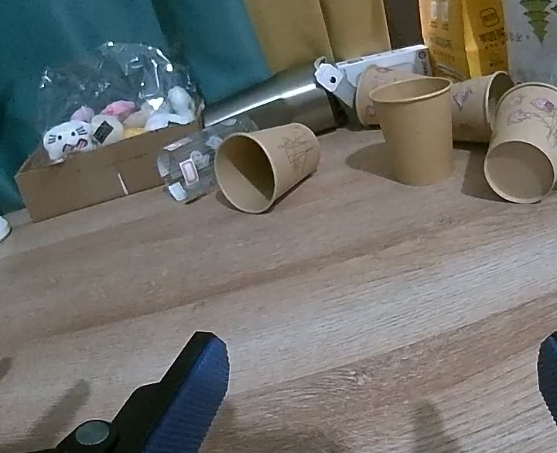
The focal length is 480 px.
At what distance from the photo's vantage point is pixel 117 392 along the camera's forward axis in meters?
0.263

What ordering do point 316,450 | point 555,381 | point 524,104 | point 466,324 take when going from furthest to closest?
point 524,104
point 466,324
point 316,450
point 555,381

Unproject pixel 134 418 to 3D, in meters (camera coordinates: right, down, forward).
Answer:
(-0.030, 0.037, 0.087)

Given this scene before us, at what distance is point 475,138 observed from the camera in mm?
408

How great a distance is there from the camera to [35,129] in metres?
0.620

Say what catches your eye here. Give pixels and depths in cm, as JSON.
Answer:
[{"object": "upright paper cup", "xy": [414, 130], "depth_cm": 35.7}, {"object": "cardboard box", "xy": [112, 173], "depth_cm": 55.5}, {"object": "wooden table", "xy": [391, 289], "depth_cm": 27.9}]

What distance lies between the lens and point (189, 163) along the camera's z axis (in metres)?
0.465

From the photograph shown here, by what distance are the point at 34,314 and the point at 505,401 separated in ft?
1.183

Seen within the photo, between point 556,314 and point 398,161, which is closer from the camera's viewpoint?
point 556,314

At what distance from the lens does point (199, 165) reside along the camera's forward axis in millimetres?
469

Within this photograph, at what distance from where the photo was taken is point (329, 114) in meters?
0.549

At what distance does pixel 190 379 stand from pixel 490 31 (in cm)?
45.2

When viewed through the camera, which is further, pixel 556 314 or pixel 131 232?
pixel 131 232

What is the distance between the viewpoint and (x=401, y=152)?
0.374 m

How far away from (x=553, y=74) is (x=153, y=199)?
43.2 centimetres

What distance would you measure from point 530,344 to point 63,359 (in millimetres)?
294

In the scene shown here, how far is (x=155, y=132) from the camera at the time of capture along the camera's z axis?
1.769 ft

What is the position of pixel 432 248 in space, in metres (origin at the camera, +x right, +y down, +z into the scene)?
(0.101, 0.015, 0.303)
